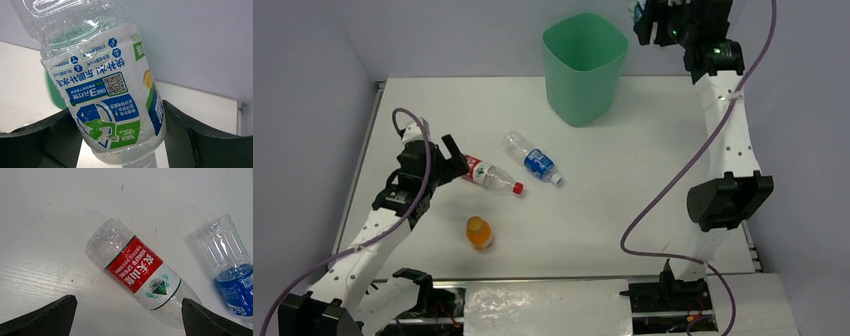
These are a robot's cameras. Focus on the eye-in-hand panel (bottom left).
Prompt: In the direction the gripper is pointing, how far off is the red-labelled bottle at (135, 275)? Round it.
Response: Still 0.08 meters.

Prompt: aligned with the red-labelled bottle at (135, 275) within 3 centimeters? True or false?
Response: false

